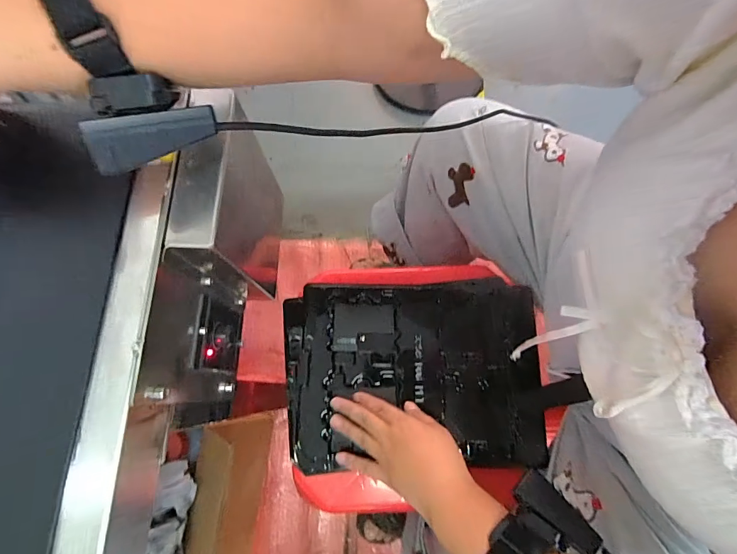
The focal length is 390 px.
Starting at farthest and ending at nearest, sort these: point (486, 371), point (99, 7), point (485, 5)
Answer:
1. point (486, 371)
2. point (99, 7)
3. point (485, 5)

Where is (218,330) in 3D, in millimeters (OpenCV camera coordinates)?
(-128, 46, 335)

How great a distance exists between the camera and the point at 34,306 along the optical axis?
30.3cm

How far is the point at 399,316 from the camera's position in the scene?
19.85 inches

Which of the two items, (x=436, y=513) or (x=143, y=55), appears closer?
(x=143, y=55)

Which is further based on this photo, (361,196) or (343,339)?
(361,196)

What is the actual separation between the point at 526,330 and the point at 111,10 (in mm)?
481

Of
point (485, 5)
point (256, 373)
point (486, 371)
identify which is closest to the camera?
point (485, 5)

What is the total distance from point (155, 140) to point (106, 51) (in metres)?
0.046

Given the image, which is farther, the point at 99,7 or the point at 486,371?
the point at 486,371

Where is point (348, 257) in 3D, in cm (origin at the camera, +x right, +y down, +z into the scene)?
(-5.5, -5.3, 106.0)

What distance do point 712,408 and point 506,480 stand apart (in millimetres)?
300

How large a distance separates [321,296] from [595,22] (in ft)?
1.351

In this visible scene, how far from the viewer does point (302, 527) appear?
0.881 m

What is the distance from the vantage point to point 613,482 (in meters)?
0.387

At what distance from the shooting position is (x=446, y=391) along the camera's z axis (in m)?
0.477

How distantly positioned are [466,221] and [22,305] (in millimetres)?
488

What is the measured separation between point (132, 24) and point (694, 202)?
0.910 feet

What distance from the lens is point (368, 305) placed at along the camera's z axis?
1.669 feet

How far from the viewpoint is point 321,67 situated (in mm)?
230

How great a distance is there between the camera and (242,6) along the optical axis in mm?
195

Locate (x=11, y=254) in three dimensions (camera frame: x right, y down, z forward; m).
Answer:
(-0.269, -0.017, 0.297)

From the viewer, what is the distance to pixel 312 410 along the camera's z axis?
1.555 ft
